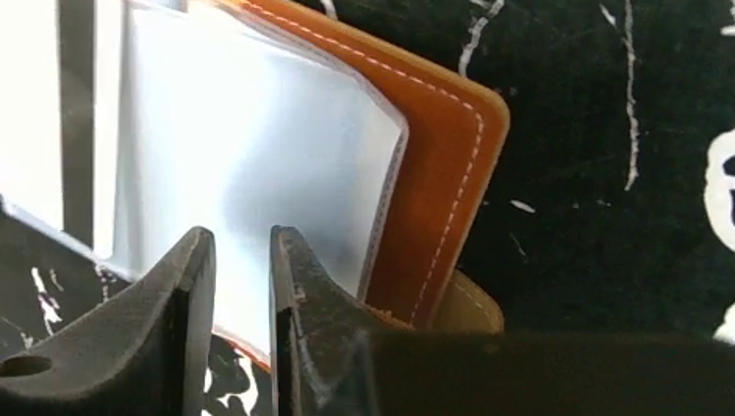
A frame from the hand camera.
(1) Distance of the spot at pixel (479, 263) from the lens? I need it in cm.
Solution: about 14.6 centimeters
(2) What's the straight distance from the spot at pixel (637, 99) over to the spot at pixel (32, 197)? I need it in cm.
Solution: about 16.5 centimeters
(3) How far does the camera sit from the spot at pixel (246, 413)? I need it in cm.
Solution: about 21.9 centimeters
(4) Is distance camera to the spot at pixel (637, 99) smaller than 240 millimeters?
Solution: yes
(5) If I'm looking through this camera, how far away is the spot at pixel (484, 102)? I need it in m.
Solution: about 0.120 meters
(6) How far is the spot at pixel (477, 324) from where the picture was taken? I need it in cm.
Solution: about 15.1 centimeters
